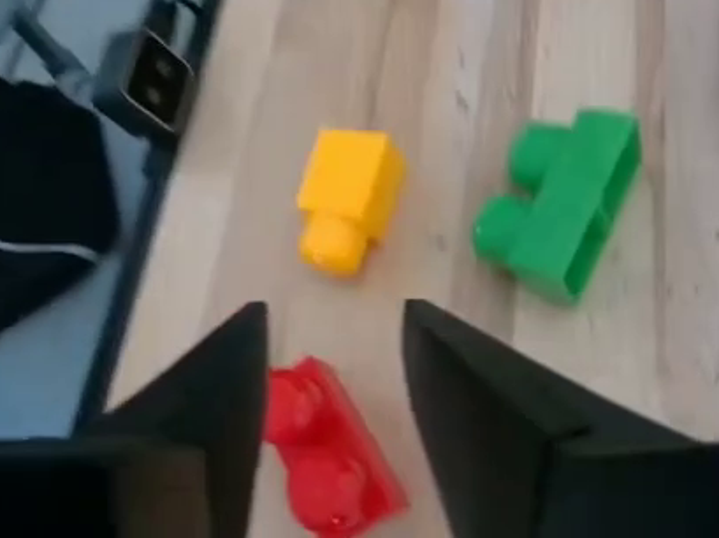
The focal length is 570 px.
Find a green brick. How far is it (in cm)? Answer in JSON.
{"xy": [540, 232], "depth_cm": 18.9}
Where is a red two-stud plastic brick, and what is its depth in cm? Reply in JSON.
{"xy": [343, 487], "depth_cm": 19.1}
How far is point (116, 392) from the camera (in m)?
0.28
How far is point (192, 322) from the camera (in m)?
0.28
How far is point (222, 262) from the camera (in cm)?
28.4
